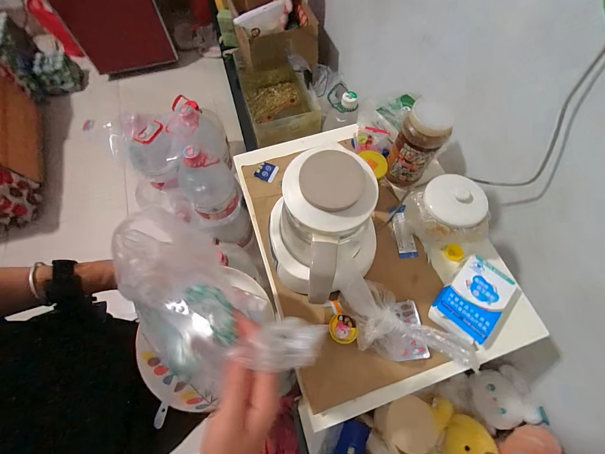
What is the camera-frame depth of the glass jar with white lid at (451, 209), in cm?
48.9
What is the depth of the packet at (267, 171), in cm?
58.9
